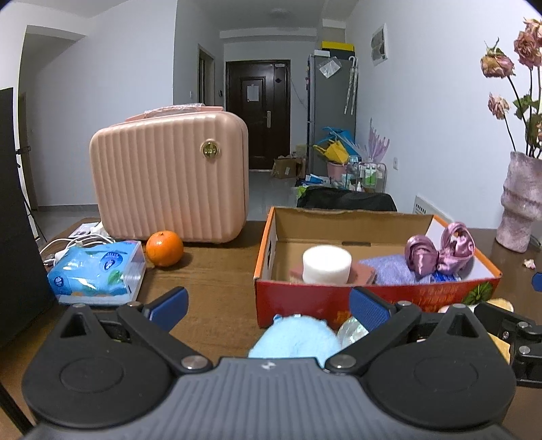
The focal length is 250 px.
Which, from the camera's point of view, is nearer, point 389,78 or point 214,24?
point 389,78

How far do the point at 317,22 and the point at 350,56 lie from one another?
1431 millimetres

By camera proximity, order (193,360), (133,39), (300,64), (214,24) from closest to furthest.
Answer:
(193,360) → (133,39) → (214,24) → (300,64)

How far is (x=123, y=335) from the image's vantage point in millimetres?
81

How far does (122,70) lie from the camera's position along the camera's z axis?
2.096m

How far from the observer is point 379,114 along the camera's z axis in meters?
1.940

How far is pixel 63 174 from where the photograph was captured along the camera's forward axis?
2593 millimetres

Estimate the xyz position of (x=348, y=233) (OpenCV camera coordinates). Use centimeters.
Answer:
(14.8, 1.3, 46.3)

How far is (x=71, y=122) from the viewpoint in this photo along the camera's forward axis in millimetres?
2305

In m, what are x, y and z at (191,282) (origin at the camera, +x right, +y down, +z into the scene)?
(-0.116, 0.083, 0.360)

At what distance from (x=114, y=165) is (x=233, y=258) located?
280 mm

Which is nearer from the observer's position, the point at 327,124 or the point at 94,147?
the point at 94,147

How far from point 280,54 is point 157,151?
4.565 m

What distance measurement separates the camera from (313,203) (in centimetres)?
122.9

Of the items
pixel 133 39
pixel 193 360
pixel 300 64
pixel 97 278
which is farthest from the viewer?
pixel 300 64

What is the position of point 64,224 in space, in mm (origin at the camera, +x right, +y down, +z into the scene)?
(-2612, -30, 2441)

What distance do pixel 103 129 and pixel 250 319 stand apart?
0.417 meters

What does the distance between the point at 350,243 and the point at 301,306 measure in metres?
0.247

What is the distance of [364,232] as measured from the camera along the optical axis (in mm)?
459

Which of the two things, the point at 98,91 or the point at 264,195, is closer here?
the point at 98,91

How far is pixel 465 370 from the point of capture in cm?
4.4

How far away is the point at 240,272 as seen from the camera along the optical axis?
15.25 inches

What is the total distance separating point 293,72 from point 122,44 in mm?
3008
